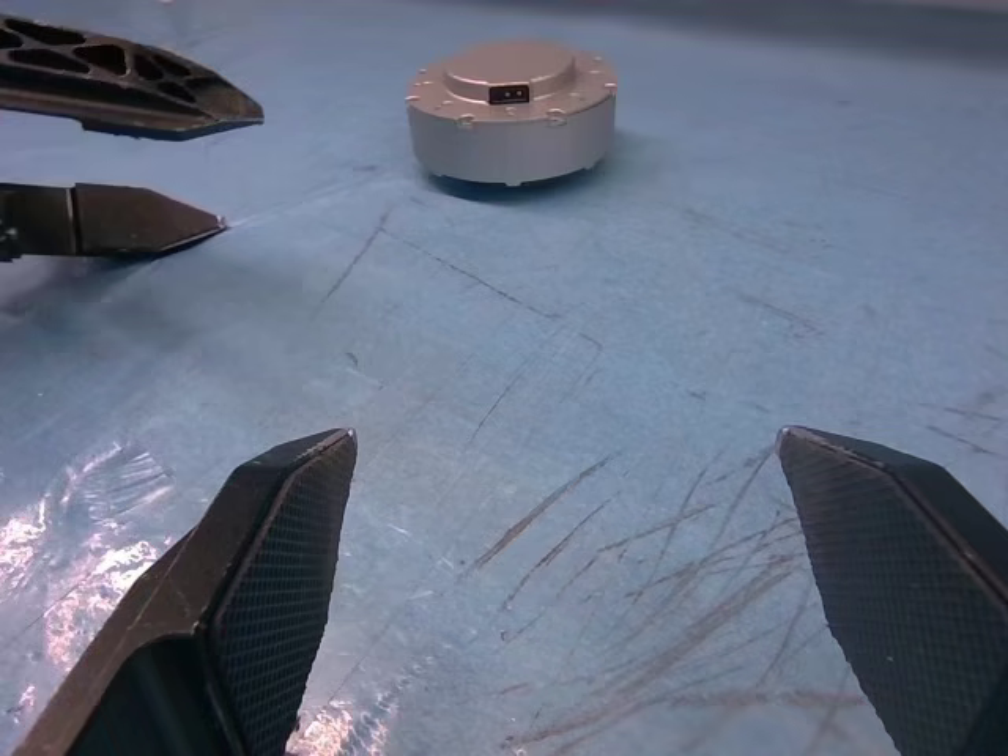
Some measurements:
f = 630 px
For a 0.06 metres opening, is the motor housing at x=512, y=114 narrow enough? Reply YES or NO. NO
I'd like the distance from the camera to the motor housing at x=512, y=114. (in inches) 9.9
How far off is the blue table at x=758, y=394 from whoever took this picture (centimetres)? 18.0
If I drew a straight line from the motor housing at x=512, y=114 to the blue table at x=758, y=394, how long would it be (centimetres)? 14.9
